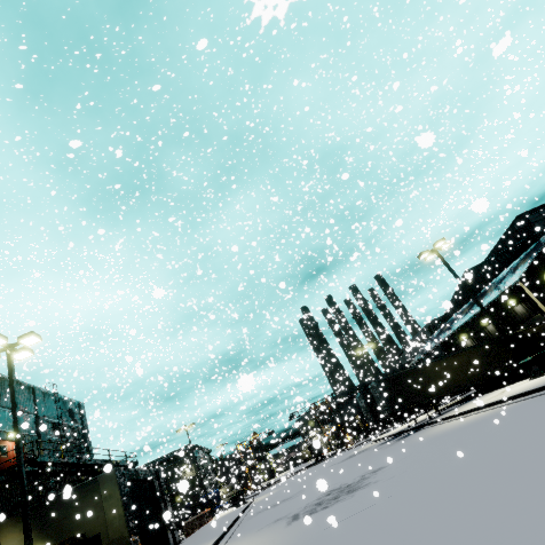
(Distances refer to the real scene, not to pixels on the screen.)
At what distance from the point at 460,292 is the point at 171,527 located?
34240 millimetres

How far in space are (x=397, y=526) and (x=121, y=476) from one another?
700 inches

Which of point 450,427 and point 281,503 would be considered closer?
point 450,427

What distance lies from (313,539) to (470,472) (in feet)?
13.1

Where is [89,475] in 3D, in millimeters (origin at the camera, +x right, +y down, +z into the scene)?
(-17053, 18825, 32178)

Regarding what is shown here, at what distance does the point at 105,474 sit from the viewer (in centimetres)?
1888

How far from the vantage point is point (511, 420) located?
13.3 metres

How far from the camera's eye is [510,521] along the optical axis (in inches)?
198

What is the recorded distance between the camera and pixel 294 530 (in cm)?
1140

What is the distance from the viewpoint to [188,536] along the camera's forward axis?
1068 inches

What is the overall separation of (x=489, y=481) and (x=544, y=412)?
6.24 metres

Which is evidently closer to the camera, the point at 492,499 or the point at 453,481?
the point at 492,499

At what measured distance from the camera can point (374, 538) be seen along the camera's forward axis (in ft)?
22.6

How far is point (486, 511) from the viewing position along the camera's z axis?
5.78m

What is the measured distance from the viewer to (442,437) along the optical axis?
57.9 feet

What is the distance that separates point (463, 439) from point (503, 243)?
25.7 meters

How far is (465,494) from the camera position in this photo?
7133mm

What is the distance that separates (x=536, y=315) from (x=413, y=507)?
33078 mm

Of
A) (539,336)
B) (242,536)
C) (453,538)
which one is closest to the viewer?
(453,538)

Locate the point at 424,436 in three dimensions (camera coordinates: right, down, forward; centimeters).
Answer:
(869, 967, 2242)

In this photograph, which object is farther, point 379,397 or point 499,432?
point 379,397

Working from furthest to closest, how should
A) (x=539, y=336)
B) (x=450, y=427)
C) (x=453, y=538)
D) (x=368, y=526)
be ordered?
(x=539, y=336)
(x=450, y=427)
(x=368, y=526)
(x=453, y=538)

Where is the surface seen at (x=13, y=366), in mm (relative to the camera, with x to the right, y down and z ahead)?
(-10544, 3833, 13790)
